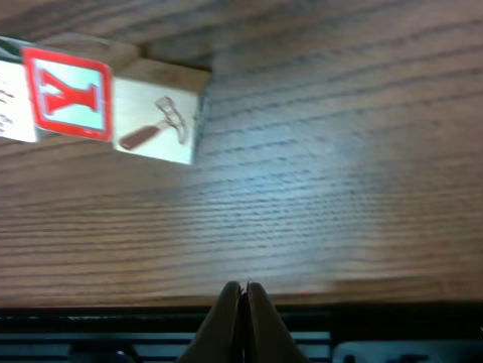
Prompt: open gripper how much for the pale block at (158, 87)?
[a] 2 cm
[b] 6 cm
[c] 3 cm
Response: [c] 3 cm

